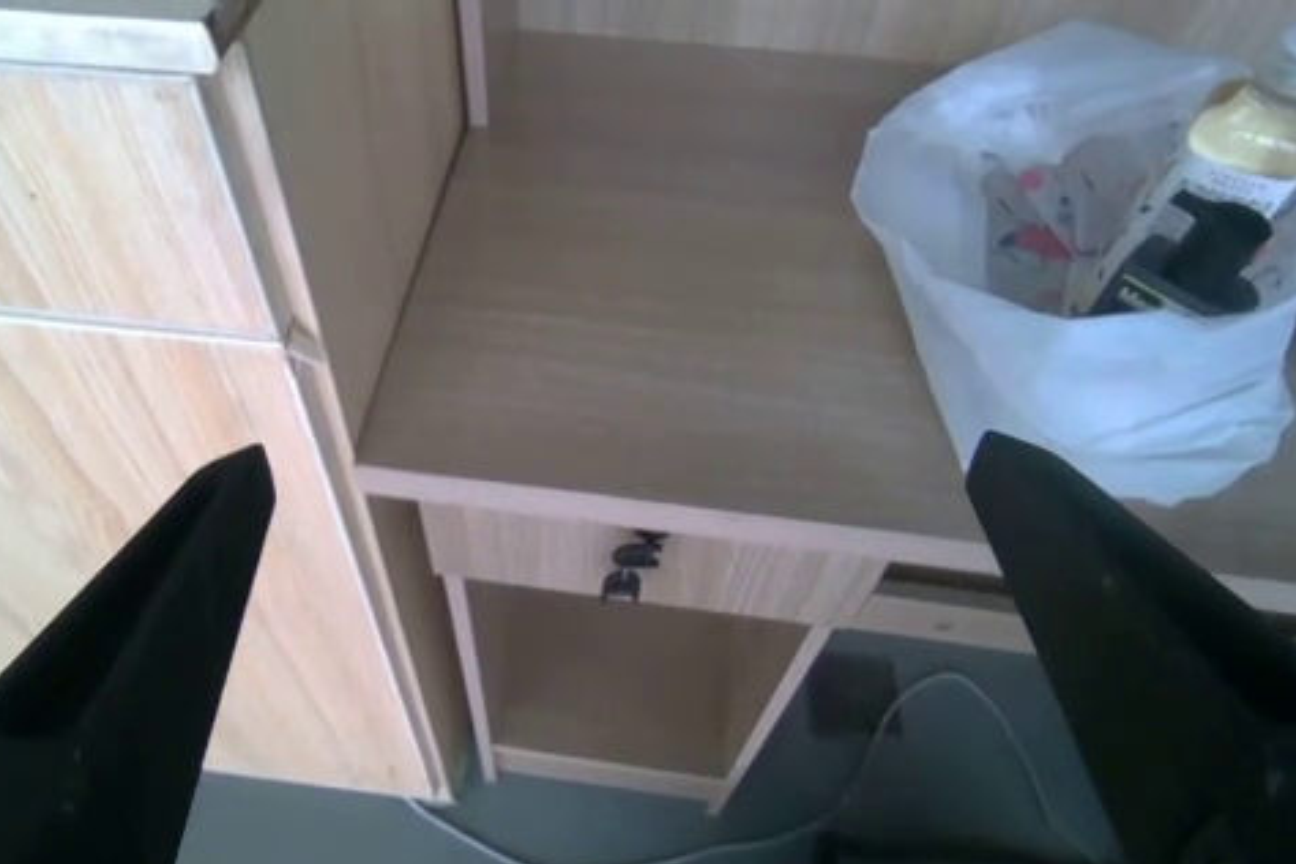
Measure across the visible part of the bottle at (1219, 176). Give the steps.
Actual span ≈ 5.9 cm
Edges: (1180, 148), (1274, 215)
Apparent span = √((1274 − 1180)² + (215 − 148)²) = 115 px
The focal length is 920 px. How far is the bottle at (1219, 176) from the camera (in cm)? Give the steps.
Distance = focal length × actual span ÷ apparent span = 920 × 5.9 ÷ 115 = 47.2 cm
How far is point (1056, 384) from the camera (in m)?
0.451
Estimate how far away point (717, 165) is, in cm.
66.7
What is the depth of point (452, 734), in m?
0.966
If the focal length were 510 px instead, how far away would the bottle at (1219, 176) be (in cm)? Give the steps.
Distance = focal length × actual span ÷ apparent span = 510 × 5.9 ÷ 115 = 26.2 cm
